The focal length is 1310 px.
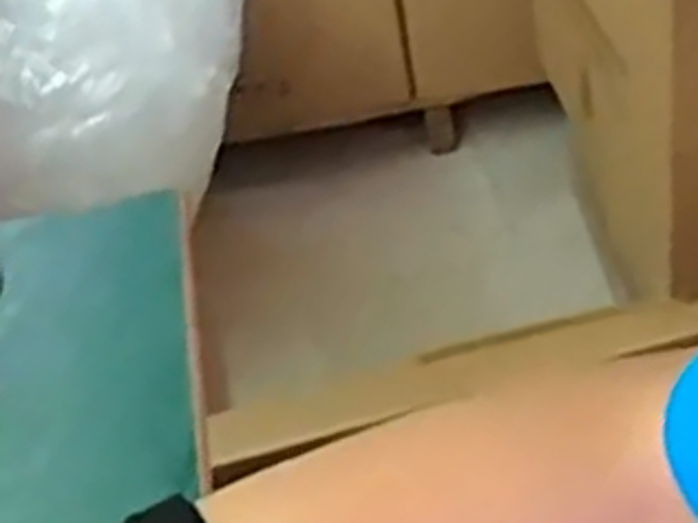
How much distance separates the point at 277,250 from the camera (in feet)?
6.151

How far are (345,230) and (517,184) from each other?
0.270 m

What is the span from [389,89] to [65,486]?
136.4 centimetres

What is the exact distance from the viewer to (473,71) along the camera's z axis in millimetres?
1886

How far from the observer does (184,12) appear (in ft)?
4.205

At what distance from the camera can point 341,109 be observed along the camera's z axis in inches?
74.91

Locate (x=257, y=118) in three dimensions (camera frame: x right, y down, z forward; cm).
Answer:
(-13.1, -20.6, 189.0)

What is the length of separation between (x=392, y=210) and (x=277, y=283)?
0.725 feet

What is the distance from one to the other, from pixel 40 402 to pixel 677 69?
2.523 feet

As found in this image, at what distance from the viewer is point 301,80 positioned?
73.75 inches

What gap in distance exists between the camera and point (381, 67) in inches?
73.73

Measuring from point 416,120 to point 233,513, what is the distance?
158.1cm

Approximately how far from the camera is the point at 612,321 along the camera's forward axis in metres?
1.160

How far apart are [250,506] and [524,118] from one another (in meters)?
1.602

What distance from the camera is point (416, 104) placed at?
1915 mm

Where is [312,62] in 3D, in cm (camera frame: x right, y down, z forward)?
(-5.2, -28.2, 185.7)

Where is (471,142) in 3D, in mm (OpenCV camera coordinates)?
(184, -179, 1961)

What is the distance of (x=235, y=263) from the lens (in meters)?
1.831
